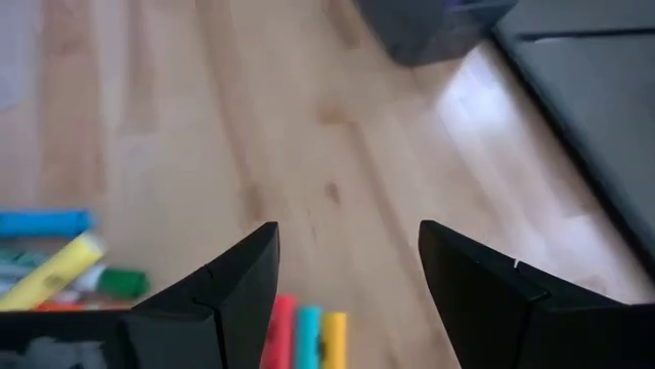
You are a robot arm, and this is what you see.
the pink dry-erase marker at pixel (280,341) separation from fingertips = 5.5 inches
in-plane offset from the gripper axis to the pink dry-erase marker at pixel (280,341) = left by 1.6 inches and down by 4.6 inches
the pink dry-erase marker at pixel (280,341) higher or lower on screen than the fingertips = lower
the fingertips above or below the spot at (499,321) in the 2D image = above
